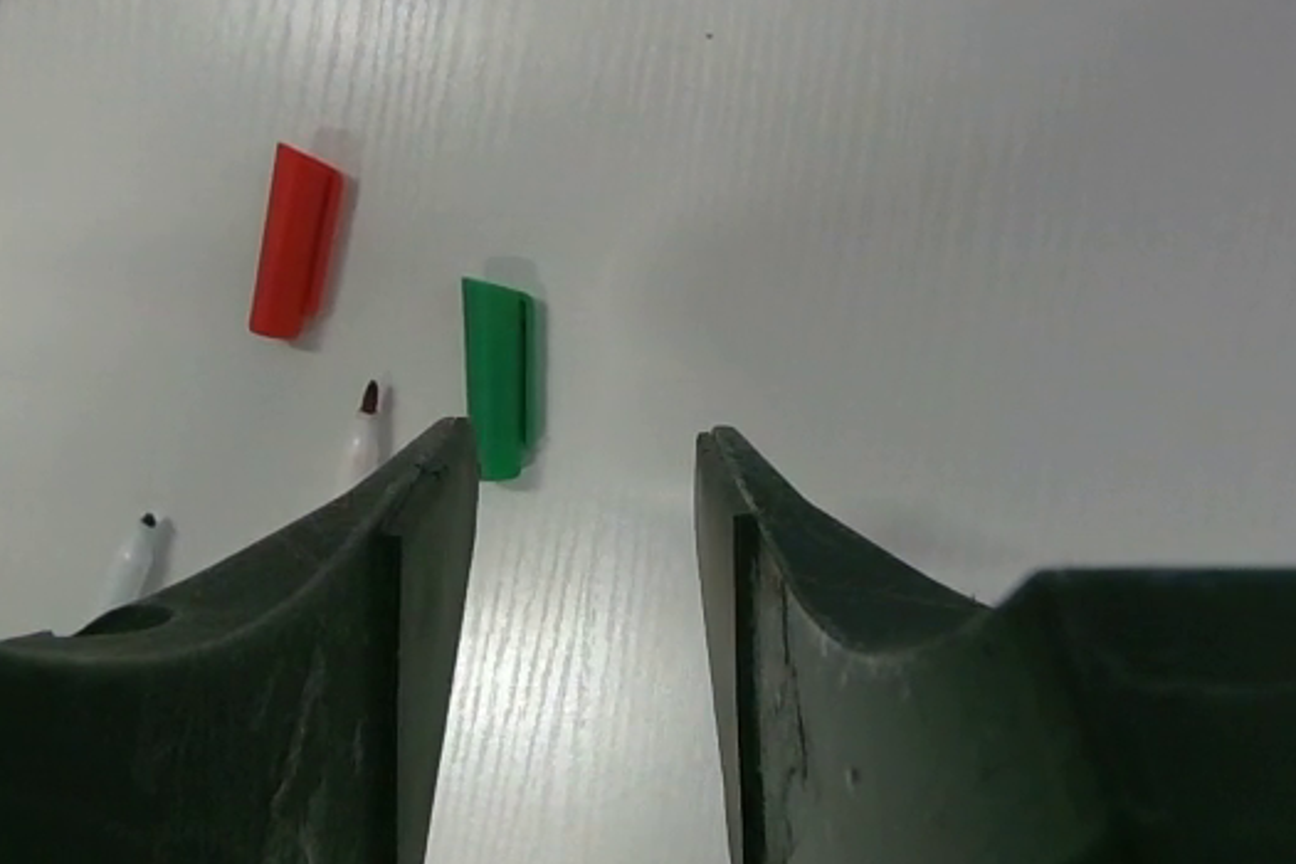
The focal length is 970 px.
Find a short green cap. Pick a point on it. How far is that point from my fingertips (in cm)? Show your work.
Where the fingertips would meet: at (603, 433), depth: about 14.9 cm
Short green cap: at (497, 378), depth: about 19.9 cm
Ahead = object depth - fingertip depth = 19.9 - 14.9 = 5.0 cm
Right of the fingertips: about -2.3 cm
Down from the fingertips: about -0.6 cm
Straight-line distance = sqrt(ahead^2 + right^2 + down^2) = sqrt(5.0^2 + (-2.3)^2 + (-0.6)^2) = 5.5 cm
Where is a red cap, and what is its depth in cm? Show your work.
Position in the image: (297, 240)
Opposite edges: (284, 338), (314, 155)
Size in the image = sqrt((314 - 284)^2 + (338 - 155)^2) = 185 px
Actual size: about 4.0 cm
Distance from the camera = focal length * actual size / size in the image = 970 * 4.0 / 185 = 21.0 cm
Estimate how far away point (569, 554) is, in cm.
20.5
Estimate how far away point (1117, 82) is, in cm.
17.9
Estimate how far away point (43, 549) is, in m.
0.23
